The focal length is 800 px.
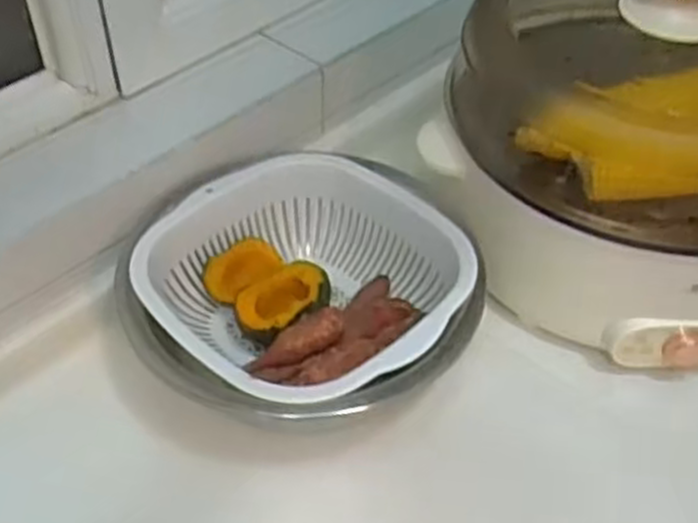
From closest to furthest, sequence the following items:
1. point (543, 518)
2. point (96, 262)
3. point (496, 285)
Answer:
point (543, 518) < point (96, 262) < point (496, 285)

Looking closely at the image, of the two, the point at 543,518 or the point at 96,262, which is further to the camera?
the point at 96,262

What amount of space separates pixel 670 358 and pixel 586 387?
0.234 feet

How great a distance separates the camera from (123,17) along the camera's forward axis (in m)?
0.704

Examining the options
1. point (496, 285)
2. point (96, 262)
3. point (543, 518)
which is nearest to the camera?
point (543, 518)

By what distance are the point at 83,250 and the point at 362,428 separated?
0.284 meters

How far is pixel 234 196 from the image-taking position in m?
0.717

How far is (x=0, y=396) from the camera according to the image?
65.6 cm

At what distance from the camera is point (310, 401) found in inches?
22.27

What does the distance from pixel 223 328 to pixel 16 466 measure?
0.208 m

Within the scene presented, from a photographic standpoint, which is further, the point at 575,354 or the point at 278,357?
the point at 575,354

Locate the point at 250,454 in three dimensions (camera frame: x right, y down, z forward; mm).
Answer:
(-85, 165, 677)

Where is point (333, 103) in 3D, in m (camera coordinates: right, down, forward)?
(-0.017, -0.165, 0.838)

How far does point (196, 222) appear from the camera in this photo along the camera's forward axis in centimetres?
71.1

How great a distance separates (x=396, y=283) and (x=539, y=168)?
159mm

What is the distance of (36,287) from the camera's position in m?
0.663

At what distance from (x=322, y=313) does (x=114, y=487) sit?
0.234 meters

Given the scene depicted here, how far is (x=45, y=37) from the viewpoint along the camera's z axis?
680 mm

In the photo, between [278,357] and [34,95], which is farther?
[34,95]

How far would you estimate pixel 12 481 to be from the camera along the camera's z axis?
64.9 cm

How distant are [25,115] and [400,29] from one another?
1.316 feet

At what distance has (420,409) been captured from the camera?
2.189ft

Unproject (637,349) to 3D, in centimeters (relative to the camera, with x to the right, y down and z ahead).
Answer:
(23.9, 7.4, 67.9)
